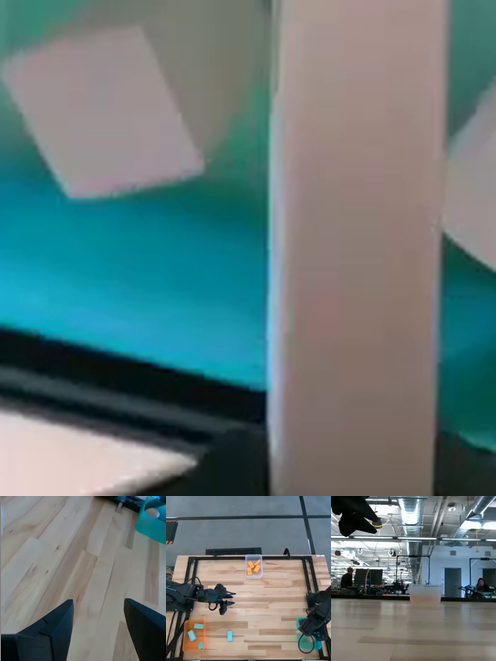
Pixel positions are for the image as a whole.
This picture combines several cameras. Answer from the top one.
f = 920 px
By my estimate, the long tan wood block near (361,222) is 0.084 m from the camera.
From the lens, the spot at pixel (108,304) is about 0.209 m away.
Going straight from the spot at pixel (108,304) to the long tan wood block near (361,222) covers 0.133 m.
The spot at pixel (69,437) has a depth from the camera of 0.297 m.
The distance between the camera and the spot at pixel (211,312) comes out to 0.207 m.
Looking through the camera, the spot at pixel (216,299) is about 0.208 m away.
